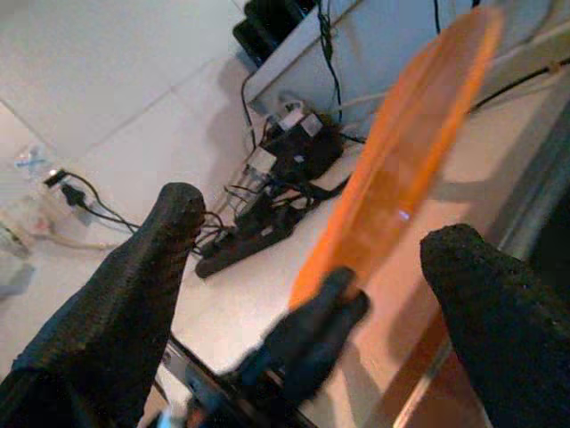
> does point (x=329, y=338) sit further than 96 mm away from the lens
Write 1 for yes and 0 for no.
1
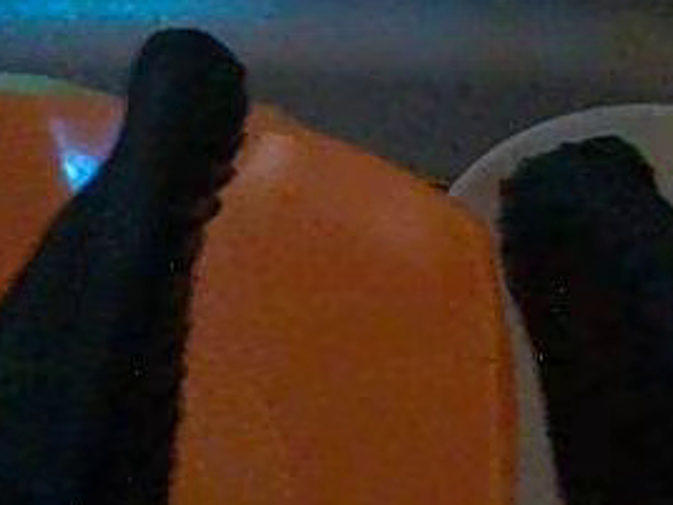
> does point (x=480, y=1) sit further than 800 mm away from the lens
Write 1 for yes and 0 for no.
0
